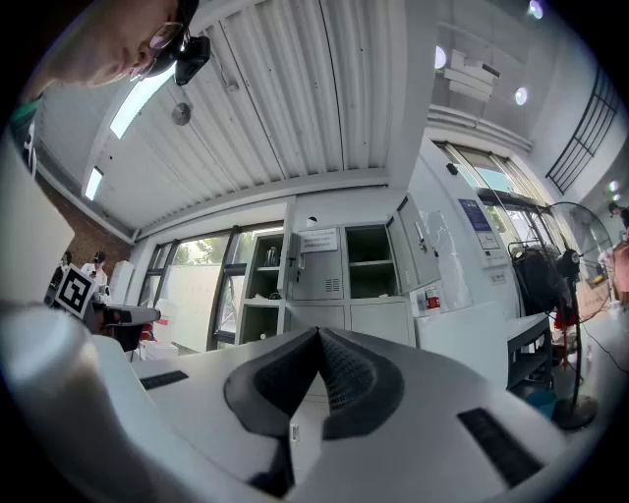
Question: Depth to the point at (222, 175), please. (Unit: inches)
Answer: 63.9

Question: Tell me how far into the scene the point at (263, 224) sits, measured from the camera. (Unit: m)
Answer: 2.094

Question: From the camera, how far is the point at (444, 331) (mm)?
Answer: 506

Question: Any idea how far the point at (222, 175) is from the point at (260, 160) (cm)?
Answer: 60.3

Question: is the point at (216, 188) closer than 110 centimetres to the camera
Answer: nope

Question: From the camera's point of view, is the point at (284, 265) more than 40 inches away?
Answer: nope

